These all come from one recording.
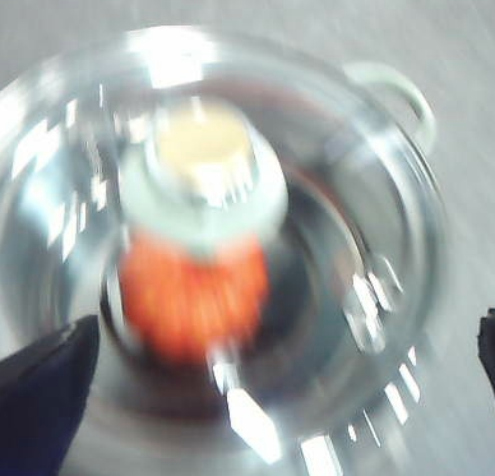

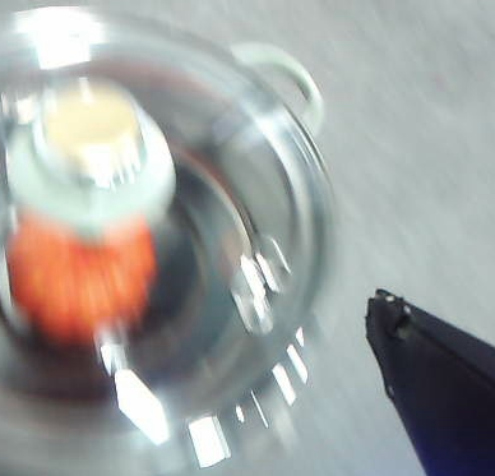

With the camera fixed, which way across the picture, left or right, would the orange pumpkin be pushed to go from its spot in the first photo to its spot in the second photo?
left
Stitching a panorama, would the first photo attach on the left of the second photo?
yes
